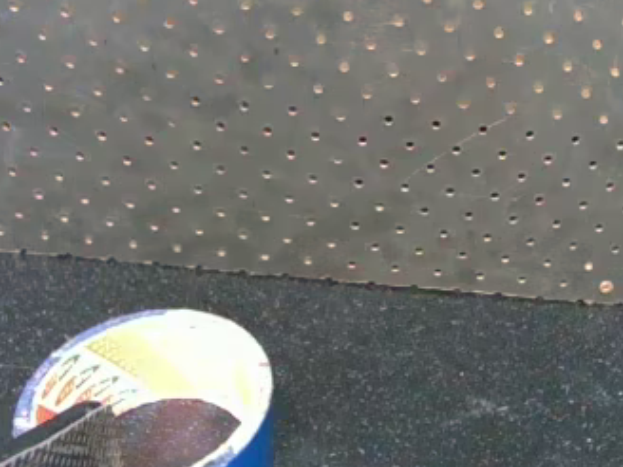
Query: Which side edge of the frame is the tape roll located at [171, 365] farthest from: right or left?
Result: right
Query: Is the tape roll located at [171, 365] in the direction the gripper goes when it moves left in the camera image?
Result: yes
